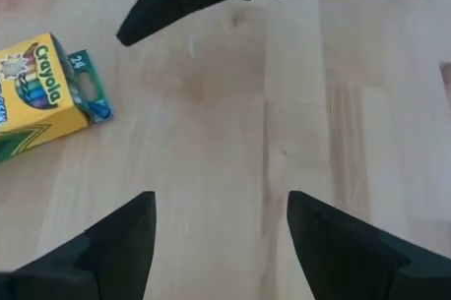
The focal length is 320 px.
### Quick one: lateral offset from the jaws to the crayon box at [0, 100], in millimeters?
left: 139 mm

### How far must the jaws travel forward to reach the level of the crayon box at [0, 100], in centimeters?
11.2 cm

